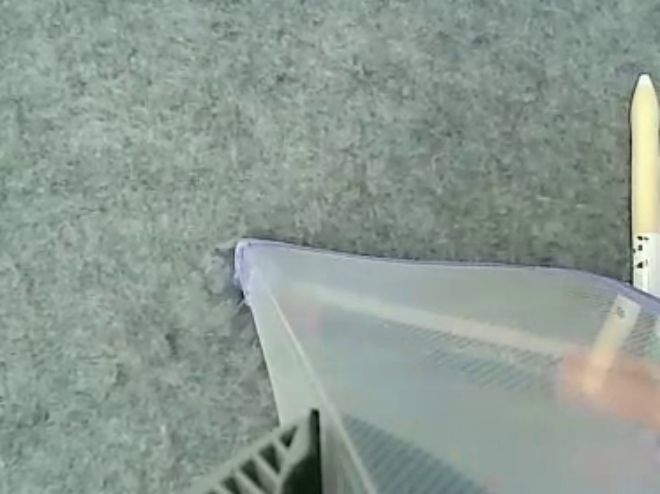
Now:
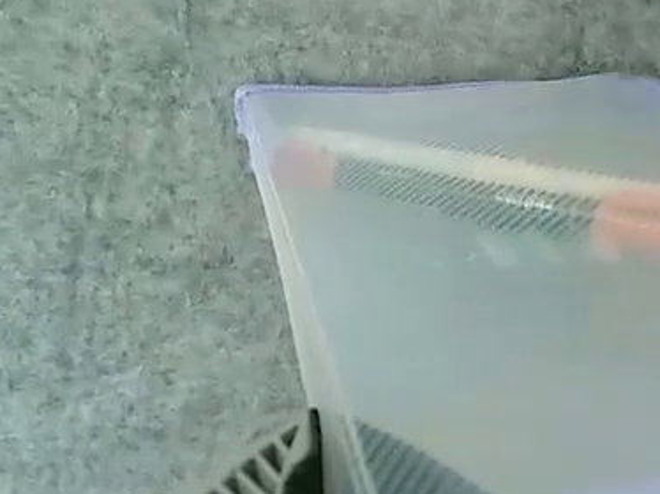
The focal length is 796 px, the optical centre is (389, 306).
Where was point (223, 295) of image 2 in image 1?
[39, 452]
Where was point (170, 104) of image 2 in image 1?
out of view
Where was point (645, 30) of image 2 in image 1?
[420, 163]
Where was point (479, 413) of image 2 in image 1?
out of view
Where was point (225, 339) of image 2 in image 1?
out of view
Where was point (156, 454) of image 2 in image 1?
out of view
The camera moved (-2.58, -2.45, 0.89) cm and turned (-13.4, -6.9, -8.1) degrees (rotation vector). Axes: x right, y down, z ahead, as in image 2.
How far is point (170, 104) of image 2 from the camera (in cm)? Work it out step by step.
In image 1: out of view, so can't triangulate
Estimated depth ≈ 24.8 cm
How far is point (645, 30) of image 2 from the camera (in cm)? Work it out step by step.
In image 1: (420, 163)
Lens distortion: small
Corrected for the turn = (420, 163) rotated by (13.4, 6.9, 8.1) degrees = (559, -31)
Shift in x = 559 − 645 = -86 px
Pixels from centre = 559 − 389 = 170 px
Depth = (focal length × move right − pixels from centre × move ahead) / shift = (796 × (-2.58) − 170 × 0.89) / (-86) = (-2053.68 − 151.3) / (-86) = -2204.98 / (-86) = 25.6 cm
